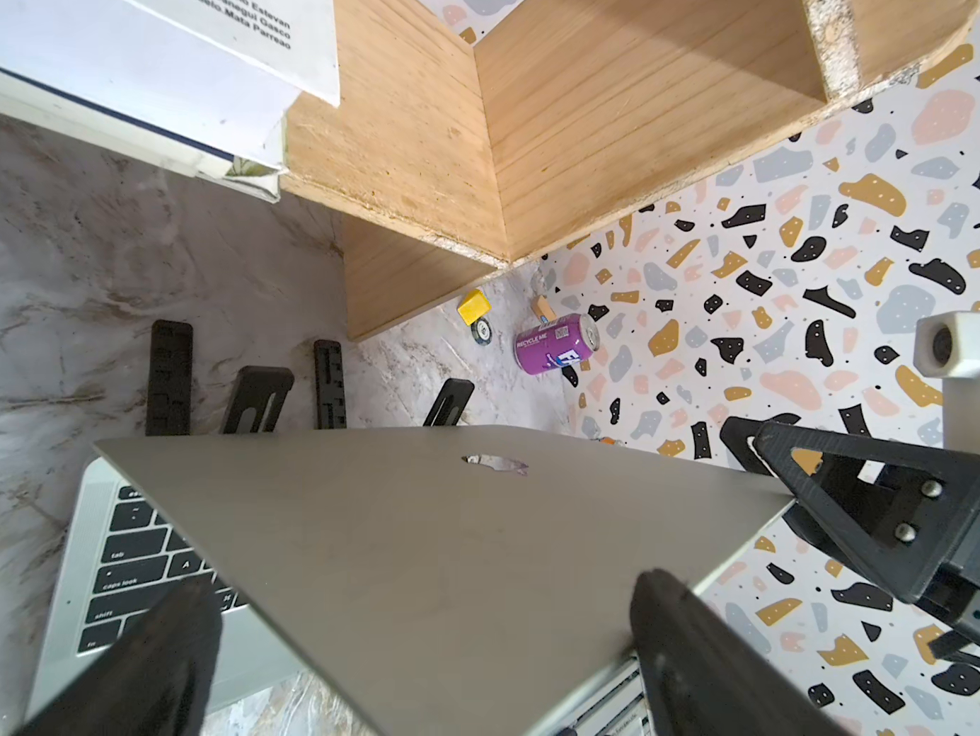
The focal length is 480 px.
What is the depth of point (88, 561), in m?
0.222
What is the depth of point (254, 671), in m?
0.356
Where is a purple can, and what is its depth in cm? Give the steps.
Pixel: (562, 341)
Edges: (516, 356), (596, 331)
Span in pixels = sqrt((596 - 516)^2 + (356 - 331)^2) = 84 px
True span ≈ 11.8 cm
Depth = focal length * true span / span in pixels = 480 * 11.8 / 84 = 67.4 cm
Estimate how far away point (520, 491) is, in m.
0.199
